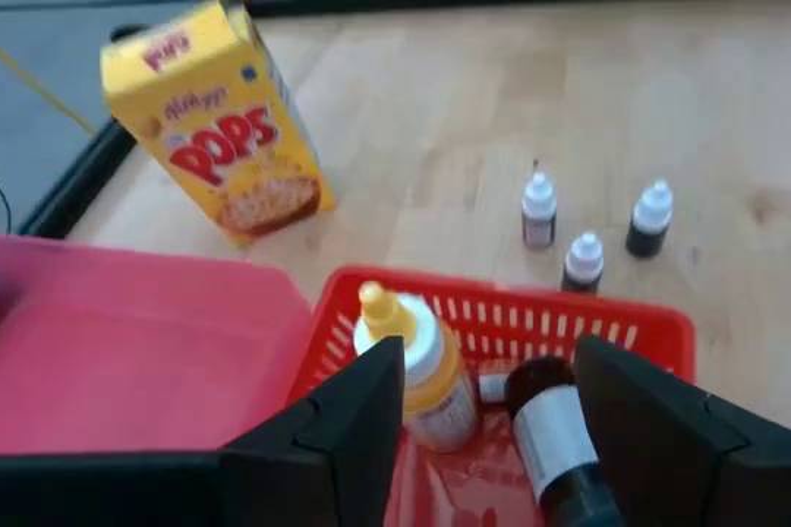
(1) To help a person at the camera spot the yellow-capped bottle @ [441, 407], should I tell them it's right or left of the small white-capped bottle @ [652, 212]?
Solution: left
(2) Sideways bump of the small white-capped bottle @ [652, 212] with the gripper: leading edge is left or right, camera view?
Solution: right
